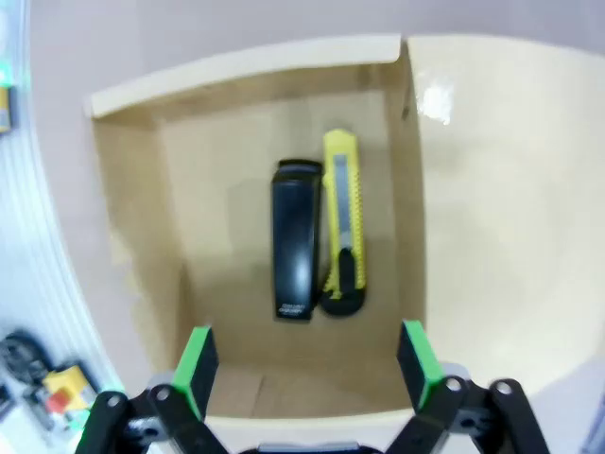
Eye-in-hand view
- To grasp the stapler @ <294, 241>, what opening width is needed? Tell me briefly.
- The stapler @ <294, 241>: about 1.3 inches.
- How long is the stapler @ <294, 241> physically? Tell me briefly.
- Looks like 4.6 inches.
- depth of the stapler @ <294, 241>
Tell me briefly.
- Approximately 9.2 inches.
- Can you tell how far the yellow-and-black utility knife @ <342, 222> is from the camera? Tell me briefly.
- The camera is 10.0 inches from the yellow-and-black utility knife @ <342, 222>.
- I need the actual distance from the yellow-and-black utility knife @ <342, 222> to the box @ <133, 218>, not the on-screen one. Tell me briefly.
- Straight line: 6.0 inches.
